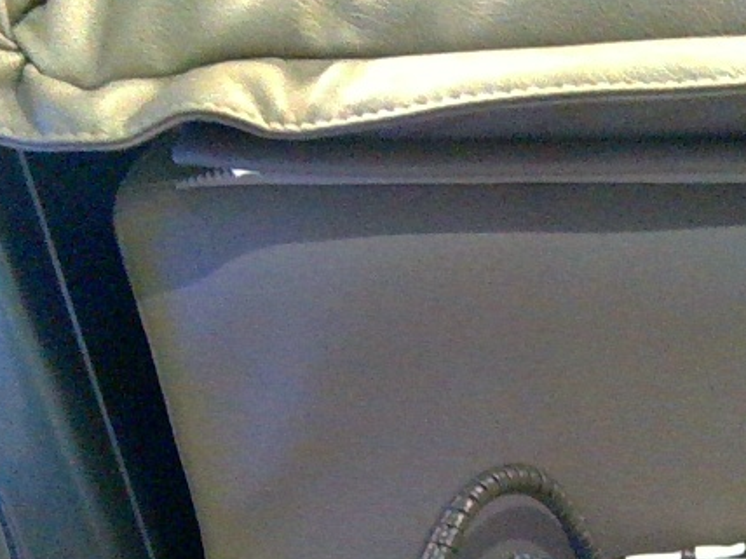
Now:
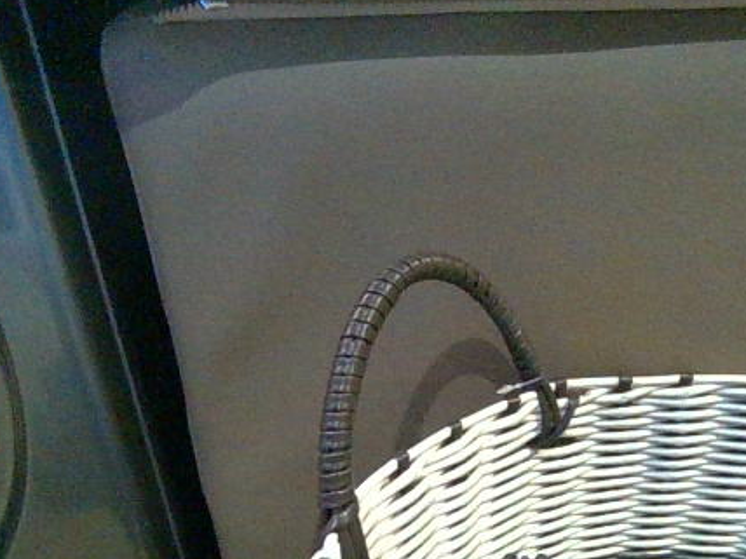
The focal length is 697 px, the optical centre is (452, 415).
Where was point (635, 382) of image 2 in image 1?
[698, 555]
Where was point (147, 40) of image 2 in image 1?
[165, 209]
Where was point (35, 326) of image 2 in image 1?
[40, 499]
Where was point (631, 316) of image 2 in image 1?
[692, 484]
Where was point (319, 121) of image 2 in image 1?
[359, 293]
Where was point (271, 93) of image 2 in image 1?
[304, 265]
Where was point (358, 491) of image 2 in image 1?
out of view
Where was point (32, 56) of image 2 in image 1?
[36, 231]
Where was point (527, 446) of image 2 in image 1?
out of view
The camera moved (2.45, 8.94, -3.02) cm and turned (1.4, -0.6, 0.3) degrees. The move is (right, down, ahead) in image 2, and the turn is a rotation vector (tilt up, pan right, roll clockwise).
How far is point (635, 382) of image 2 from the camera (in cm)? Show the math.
Match in image 1: (698, 555)
Lens distortion: small
Without the rotation = (698, 555) rotated by (-1.4, 0.6, -0.3) degrees = (708, 572)
Parallax in y = 572 - 382 = 190 px
Pixels from centre = 572 - 415 = 157 px
Depth = (focal length · move down - pixels from centre · move ahead) / parallax = (697 · 8.94 - 157 · (-3.02)) / 190 = (6231.18 - (-474.14)) / 190 = 6705.32 / 190 = 35.3 cm
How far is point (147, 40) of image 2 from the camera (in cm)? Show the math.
Match in image 1: (165, 209)
Lens distortion: small
Without the rotation = (165, 209) rotated by (-1.4, 0.6, -0.3) degrees = (174, 230)
Parallax in y = 230 - 40 = 190 px
Pixels from centre = 230 - 415 = -185 px
Depth = (focal length · move down - pixels from centre · move ahead) / parallax = (697 · 8.94 - (-185) · (-3.02)) / 190 = (6231.18 - 558.7) / 190 = 5672.48 / 190 = 29.9 cm
